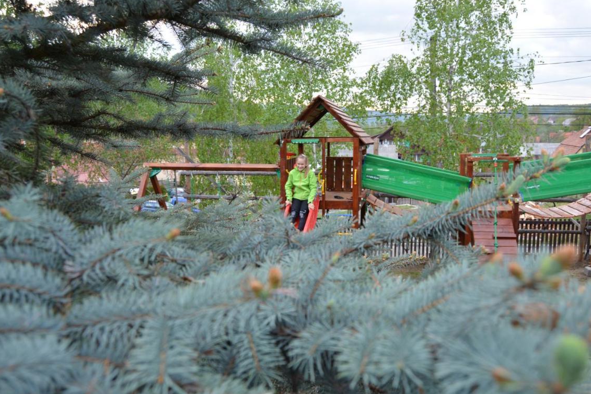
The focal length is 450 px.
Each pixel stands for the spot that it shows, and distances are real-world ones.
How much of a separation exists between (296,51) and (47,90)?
1.15 meters

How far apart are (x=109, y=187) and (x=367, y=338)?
0.87 meters

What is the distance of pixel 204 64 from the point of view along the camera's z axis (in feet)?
43.2

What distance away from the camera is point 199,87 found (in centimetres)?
228

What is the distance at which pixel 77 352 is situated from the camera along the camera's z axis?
637mm

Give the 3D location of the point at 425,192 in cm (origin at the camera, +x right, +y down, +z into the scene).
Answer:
(212, -7, 731)

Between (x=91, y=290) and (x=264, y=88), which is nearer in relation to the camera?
(x=91, y=290)

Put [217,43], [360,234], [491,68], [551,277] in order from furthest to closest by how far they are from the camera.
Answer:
[491,68] → [217,43] → [360,234] → [551,277]

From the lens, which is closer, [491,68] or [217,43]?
[217,43]

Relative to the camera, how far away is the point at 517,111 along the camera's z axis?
1407 centimetres

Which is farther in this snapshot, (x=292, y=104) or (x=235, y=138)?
(x=292, y=104)

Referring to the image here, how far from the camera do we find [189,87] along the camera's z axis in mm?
2242

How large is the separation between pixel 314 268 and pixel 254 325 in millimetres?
191

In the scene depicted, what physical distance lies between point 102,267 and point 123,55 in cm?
131

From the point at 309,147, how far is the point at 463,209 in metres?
15.3

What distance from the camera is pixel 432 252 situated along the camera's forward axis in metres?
1.18

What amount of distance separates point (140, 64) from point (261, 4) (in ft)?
1.85

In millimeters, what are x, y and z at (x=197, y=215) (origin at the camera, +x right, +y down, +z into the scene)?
(-374, 71, 1710)

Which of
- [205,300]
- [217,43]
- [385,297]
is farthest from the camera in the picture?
[217,43]

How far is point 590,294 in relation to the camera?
1.90 feet

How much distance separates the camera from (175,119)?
245 cm

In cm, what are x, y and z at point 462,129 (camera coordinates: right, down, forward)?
(520, -210, 1393)

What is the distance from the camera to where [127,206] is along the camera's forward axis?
1.24 metres
